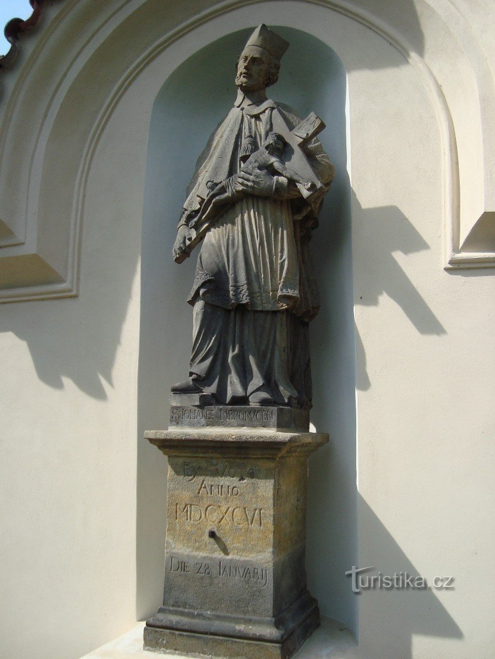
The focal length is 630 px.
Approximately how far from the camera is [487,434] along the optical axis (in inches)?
156

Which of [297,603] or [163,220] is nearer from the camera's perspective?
[297,603]

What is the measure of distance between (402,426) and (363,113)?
2.29m

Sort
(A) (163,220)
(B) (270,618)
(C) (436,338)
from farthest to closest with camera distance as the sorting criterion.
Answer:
(A) (163,220) > (C) (436,338) > (B) (270,618)

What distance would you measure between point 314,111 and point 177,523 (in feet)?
11.4

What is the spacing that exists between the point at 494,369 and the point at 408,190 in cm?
137

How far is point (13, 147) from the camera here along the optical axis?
513cm

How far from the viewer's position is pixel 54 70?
16.9 ft

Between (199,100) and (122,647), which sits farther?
(199,100)

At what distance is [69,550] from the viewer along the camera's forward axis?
461cm

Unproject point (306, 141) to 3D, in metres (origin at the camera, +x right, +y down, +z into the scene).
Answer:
(0.40, -1.26, 4.22)

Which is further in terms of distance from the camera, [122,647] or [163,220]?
[163,220]

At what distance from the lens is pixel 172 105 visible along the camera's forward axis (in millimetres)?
5301

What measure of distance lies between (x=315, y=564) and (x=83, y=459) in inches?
72.8

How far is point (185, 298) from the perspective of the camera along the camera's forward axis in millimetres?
4977

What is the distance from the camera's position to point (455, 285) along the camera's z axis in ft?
13.7

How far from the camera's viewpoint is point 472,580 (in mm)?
3812

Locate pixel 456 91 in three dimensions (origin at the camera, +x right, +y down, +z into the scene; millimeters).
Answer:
(1500, -1712, 4520)

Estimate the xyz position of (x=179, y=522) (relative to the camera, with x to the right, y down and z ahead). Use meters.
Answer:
(-0.40, 1.14, 3.70)

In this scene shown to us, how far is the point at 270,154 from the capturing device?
414 centimetres

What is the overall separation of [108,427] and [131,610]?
1.28 m

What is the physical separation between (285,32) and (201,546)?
397cm

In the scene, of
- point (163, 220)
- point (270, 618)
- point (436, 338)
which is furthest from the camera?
point (163, 220)
